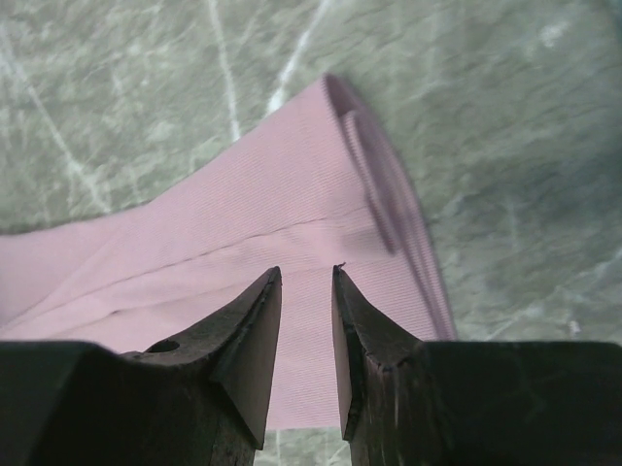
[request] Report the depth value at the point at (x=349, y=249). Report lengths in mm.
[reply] about 200 mm
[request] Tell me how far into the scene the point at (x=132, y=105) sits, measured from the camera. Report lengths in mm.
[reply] about 231 mm
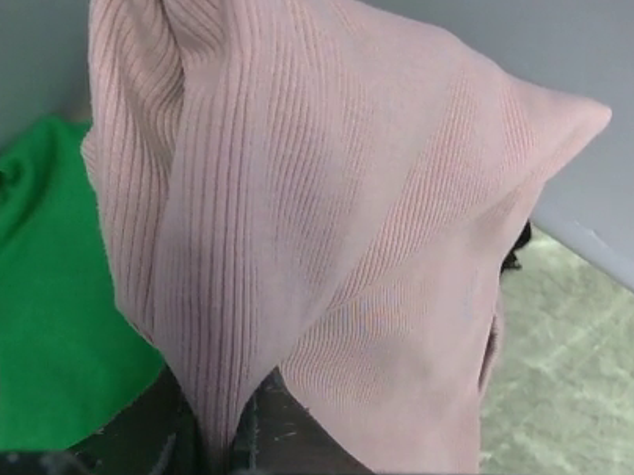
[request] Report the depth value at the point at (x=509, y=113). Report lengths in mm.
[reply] about 173 mm
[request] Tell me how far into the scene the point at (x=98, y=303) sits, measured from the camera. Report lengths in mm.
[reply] about 223 mm
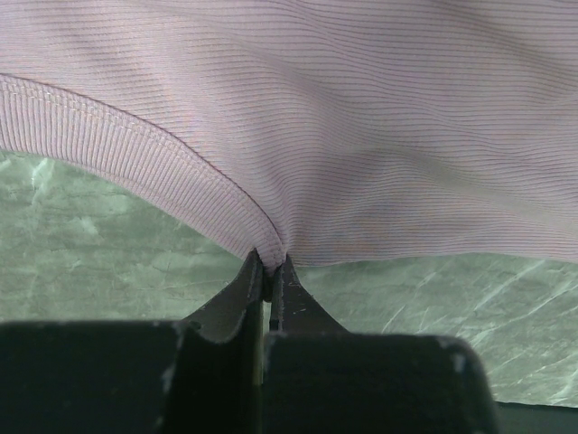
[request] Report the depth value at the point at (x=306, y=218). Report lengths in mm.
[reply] about 140 mm
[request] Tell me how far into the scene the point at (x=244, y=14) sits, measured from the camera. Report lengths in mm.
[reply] about 97 mm
